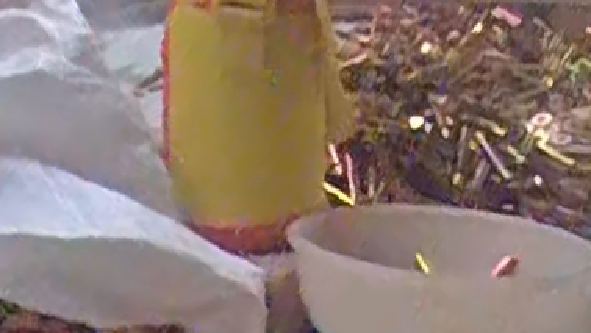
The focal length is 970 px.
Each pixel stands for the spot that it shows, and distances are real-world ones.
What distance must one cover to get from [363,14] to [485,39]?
0.952 feet

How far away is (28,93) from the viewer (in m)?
0.467

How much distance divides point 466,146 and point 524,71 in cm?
32.2

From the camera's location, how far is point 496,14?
113.6 cm

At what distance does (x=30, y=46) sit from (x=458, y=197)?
0.312 meters

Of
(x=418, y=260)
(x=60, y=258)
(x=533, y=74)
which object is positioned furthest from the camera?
(x=533, y=74)

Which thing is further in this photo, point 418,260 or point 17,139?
point 418,260

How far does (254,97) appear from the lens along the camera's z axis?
506 mm

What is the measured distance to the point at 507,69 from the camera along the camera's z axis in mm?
984

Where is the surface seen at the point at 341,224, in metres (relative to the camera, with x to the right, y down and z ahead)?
(0.026, 0.033, 0.552)

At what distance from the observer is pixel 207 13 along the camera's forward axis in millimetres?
489

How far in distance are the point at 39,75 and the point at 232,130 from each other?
102 mm

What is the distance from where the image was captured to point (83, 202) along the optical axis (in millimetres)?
445

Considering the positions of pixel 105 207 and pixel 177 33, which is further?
pixel 177 33

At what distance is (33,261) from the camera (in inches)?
15.13

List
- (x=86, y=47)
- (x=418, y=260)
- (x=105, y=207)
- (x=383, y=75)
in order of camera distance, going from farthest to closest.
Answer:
(x=383, y=75)
(x=418, y=260)
(x=86, y=47)
(x=105, y=207)

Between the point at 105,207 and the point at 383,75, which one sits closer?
the point at 105,207

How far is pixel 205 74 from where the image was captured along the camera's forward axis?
0.504 meters

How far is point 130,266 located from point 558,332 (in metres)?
0.233

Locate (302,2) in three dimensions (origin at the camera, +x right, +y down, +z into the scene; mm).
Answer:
(3, -82, 481)

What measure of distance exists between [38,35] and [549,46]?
27.09 inches

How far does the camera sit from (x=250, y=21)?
0.484 metres

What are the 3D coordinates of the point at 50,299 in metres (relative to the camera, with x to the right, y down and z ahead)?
(-0.095, 0.052, 0.389)
